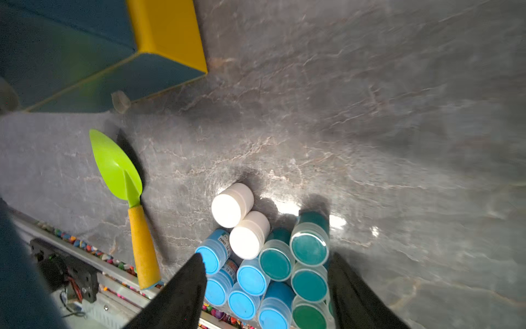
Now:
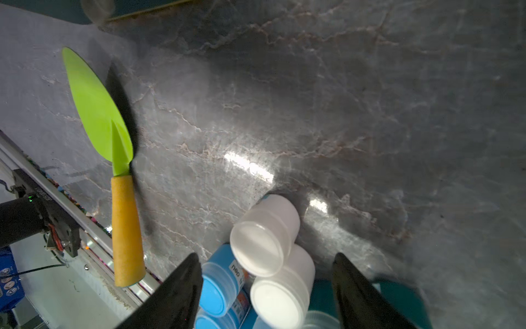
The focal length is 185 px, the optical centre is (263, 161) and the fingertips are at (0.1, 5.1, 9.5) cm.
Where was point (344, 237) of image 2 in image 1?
[278, 196]
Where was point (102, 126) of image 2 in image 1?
[117, 175]
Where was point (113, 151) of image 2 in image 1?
[127, 190]
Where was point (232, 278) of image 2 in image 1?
[221, 245]
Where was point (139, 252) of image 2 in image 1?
[154, 260]
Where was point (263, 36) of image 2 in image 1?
[210, 99]
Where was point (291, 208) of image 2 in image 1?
[246, 188]
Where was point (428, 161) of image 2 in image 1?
[298, 140]
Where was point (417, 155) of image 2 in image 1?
[293, 139]
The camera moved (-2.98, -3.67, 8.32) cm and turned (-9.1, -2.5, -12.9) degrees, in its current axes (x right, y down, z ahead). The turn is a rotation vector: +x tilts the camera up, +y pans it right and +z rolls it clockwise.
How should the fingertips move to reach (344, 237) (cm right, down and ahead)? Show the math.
Same point in image 1: (278, 196)
Lens distortion: small
With the camera's turn undone = (278, 196) rotated by (9.1, 2.5, 12.9) degrees = (281, 170)
Shift in y = 170 - 237 = -67 px
Pixels from centre = 170 - 161 = 9 px
Depth = (focal length * move down - pixels from centre * move ahead) / shift = (185 * (-3.67) - 9 * 8.32) / (-67) = (-678.95 - 74.88) / (-67) = -753.83 / (-67) = 11.3 cm
Right of the camera ~ 5.0 cm
Down from the camera ~ 4.4 cm
Offset = (right, down, depth) - fingertips = (5.0, 4.4, 11.3) - (0.1, 5.1, 9.5) = (4.9, -0.7, 1.8) cm
Would closing now pinch that exact spot? no
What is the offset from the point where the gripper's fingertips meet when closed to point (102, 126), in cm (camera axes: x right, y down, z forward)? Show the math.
Same point in image 1: (117, 175)
Lens distortion: small
With the camera's turn undone = (117, 175) rotated by (9.1, 2.5, 12.9) degrees = (131, 114)
Shift in x = 131 - 102 = 29 px
Pixels from centre = 131 - 263 = -132 px
Depth = (focal length * move right - pixels from centre * move ahead) / shift = (185 * (-2.98) - (-132) * 8.32) / 29 = (-551.3 - (-1098.24)) / 29 = 546.94 / 29 = 18.9 cm
Right of the camera ~ -16.5 cm
Down from the camera ~ -3.3 cm
Offset = (right, down, depth) - fingertips = (-16.5, -3.3, 18.9) - (0.1, 5.1, 9.5) = (-16.6, -8.4, 9.4) cm
Would closing now pinch that exact spot? no
